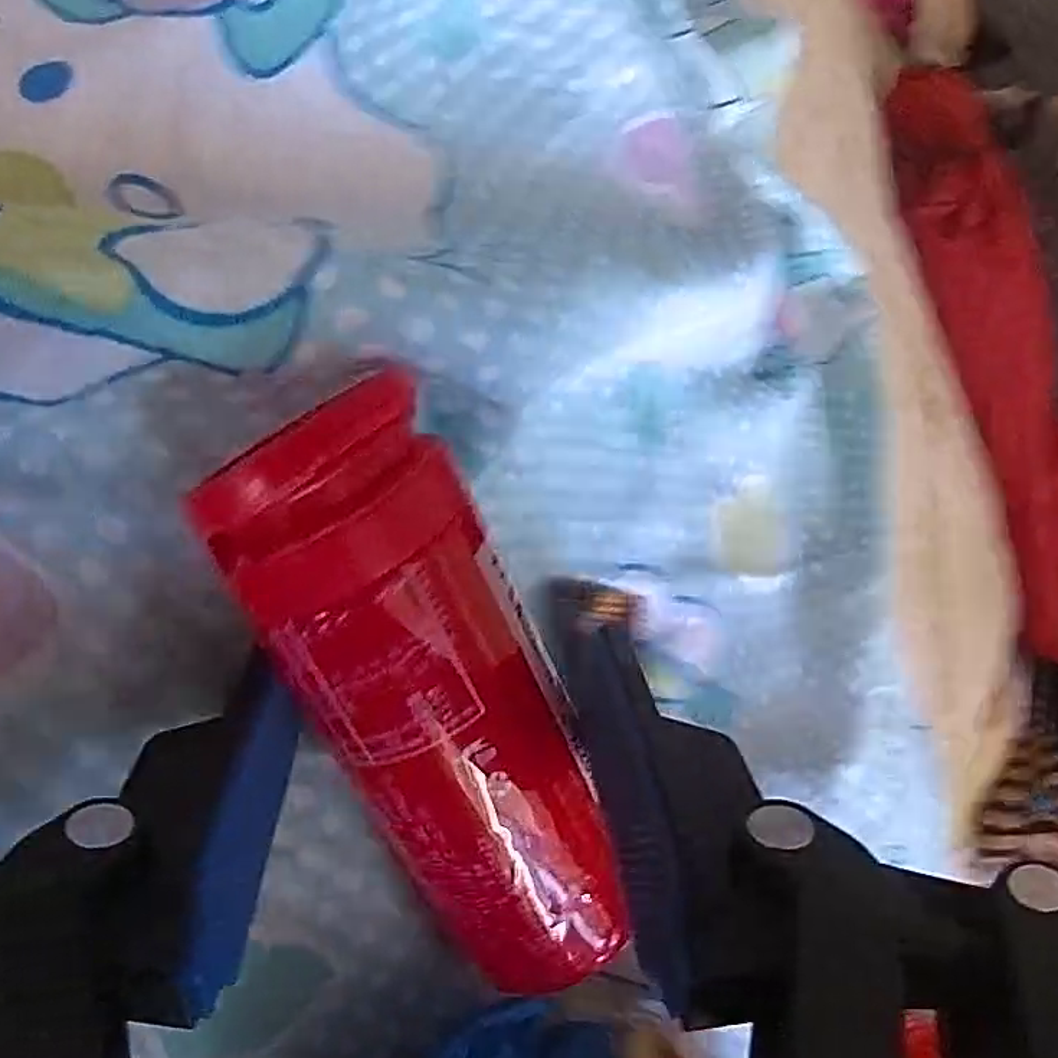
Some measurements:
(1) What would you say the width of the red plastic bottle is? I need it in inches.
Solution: 1.2
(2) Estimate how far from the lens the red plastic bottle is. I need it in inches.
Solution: 4.0
